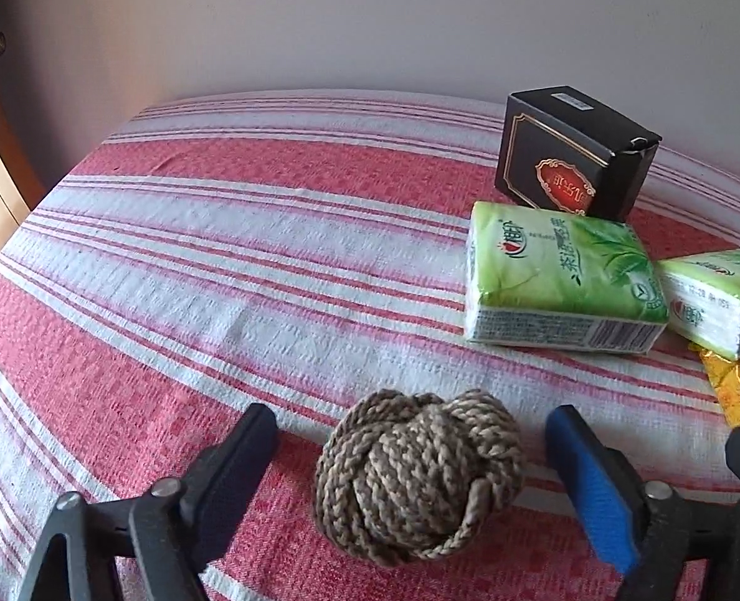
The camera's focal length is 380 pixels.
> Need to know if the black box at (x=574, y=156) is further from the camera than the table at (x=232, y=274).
No
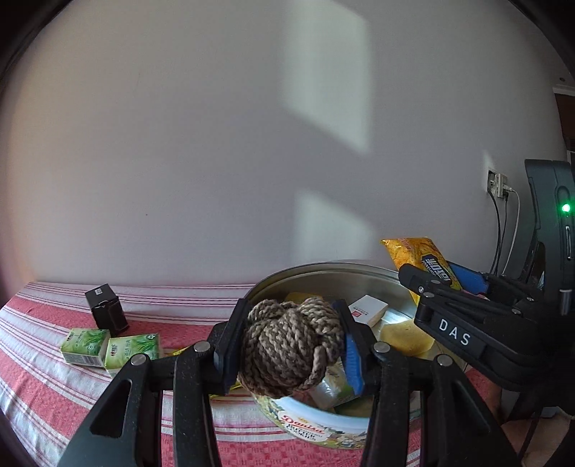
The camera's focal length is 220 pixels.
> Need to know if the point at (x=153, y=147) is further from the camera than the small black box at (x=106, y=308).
Yes
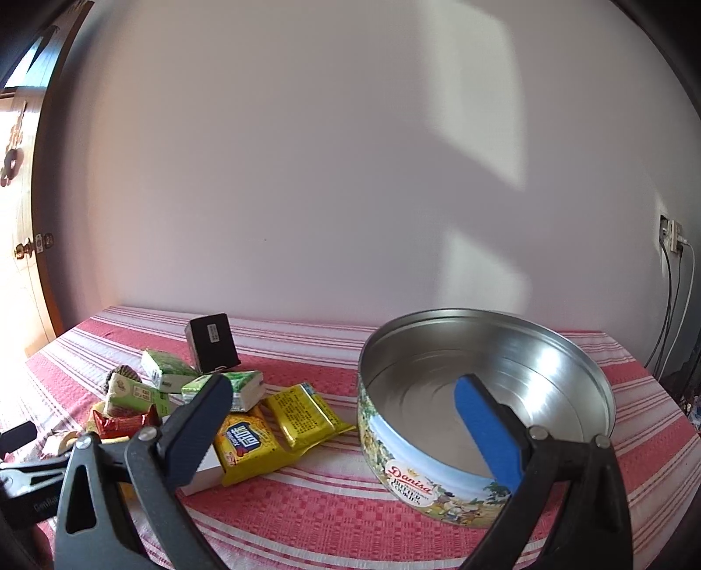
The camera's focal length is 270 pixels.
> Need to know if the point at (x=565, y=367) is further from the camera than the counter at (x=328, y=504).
Yes
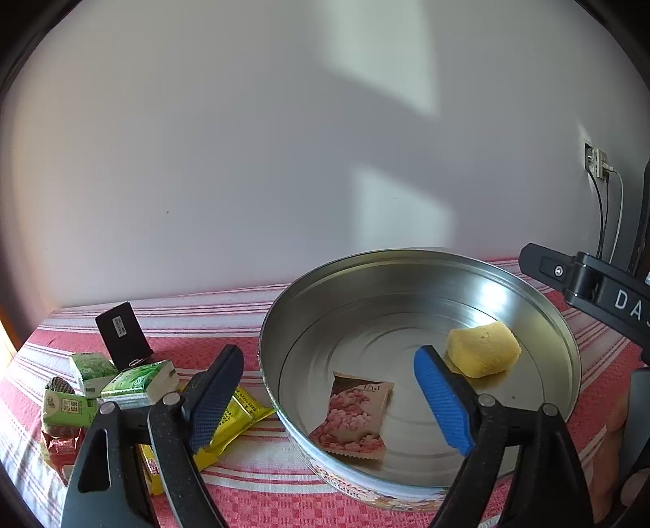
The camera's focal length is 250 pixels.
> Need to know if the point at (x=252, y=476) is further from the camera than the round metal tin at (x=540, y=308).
No
